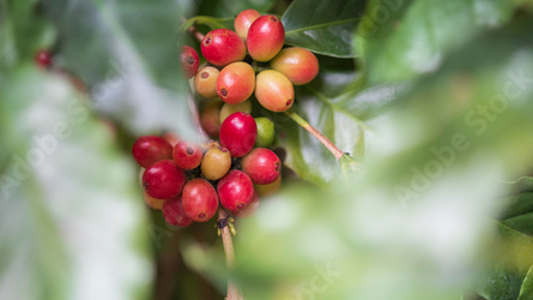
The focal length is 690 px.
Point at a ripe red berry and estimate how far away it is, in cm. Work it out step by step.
Location: (296, 65)
Endpoints: (271, 60), (318, 72)
Apparent size = sqrt((318 - 271)**2 + (72 - 60)**2) = 49 px
Actual size ~ 1.5 cm
Distance = focal length * actual size / apparent size = 690 * 1.5 / 49 = 21.1 cm
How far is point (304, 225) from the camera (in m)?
0.14
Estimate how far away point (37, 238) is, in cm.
16.7
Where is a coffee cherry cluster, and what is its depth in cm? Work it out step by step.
Location: (207, 173)
Endpoints: (141, 181), (280, 162)
Apparent size = sqrt((280 - 141)**2 + (181 - 162)**2) = 140 px
Actual size ~ 4.3 cm
Distance = focal length * actual size / apparent size = 690 * 4.3 / 140 = 21.2 cm
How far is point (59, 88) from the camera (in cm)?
17.7
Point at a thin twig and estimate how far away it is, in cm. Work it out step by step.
Location: (316, 135)
Endpoints: (285, 112), (343, 156)
Apparent size = sqrt((343 - 285)**2 + (156 - 112)**2) = 73 px
Actual size ~ 2.2 cm
Distance = focal length * actual size / apparent size = 690 * 2.2 / 73 = 20.8 cm
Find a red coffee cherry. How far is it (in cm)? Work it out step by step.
Location: (265, 37)
Endpoints: (256, 60), (273, 16)
Apparent size = sqrt((273 - 256)**2 + (60 - 16)**2) = 47 px
Actual size ~ 1.4 cm
Distance = focal length * actual size / apparent size = 690 * 1.4 / 47 = 20.6 cm
